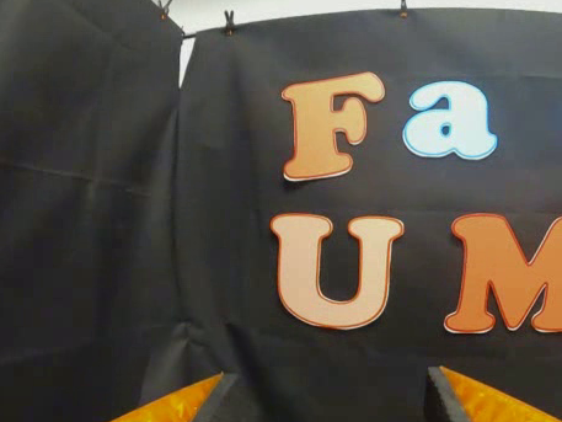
Query: What's the 3D distance the surface at 465,100 to the surface at 282,293? Tell me briefly.
Result: Around 26.2 in, point to point.
Query: Which is farther out, the surface at 22,286 or the surface at 417,370? Tell me briefly.
Result: The surface at 417,370 lies farther out.
Query: distance camera the surface at 292,48
Tell me briefly.
Result: Around 38.6 in.
